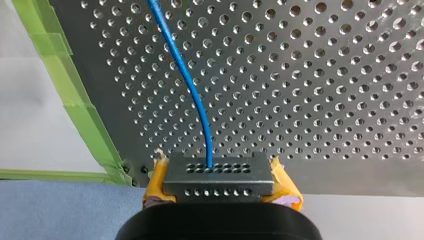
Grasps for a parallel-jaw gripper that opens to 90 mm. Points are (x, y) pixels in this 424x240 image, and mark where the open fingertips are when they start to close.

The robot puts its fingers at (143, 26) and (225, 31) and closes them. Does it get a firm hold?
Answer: Yes

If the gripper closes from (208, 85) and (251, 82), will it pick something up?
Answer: No

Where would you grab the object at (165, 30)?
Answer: [[160, 30], [207, 30]]

